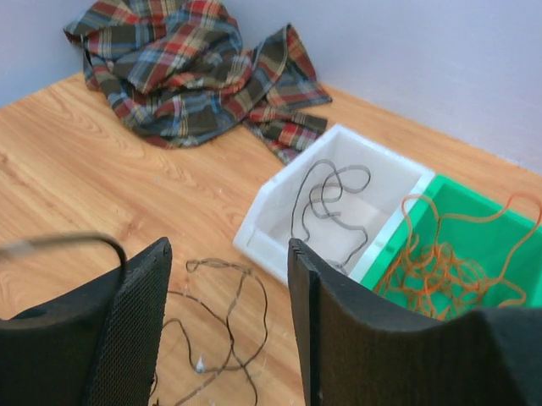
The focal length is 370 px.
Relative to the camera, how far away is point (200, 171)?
464 millimetres

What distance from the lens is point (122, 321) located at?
88 mm

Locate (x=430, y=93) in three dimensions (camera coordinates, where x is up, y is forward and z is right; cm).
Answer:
(16.0, 54.5, 23.2)

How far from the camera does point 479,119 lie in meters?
0.53

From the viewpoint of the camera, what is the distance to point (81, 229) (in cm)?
38.6

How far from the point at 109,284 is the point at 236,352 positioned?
25.3cm

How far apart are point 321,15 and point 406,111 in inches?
7.80

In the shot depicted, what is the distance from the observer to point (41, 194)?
0.41 m

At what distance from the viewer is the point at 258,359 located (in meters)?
0.32

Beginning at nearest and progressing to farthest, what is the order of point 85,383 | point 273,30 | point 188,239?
point 85,383 → point 188,239 → point 273,30

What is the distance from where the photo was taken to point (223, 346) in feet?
1.06

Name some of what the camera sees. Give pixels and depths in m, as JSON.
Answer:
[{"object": "white bin", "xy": [262, 229], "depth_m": 0.383}, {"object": "plaid cloth", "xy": [185, 68], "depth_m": 0.543}]

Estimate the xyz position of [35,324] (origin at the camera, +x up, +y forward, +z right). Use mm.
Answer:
(-21, 60, -41)

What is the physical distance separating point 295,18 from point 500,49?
0.30 m

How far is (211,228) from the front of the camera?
406 millimetres

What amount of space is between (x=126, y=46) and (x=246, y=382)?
1.679 ft

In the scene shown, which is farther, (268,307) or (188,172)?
(188,172)

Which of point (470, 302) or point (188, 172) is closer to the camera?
point (470, 302)
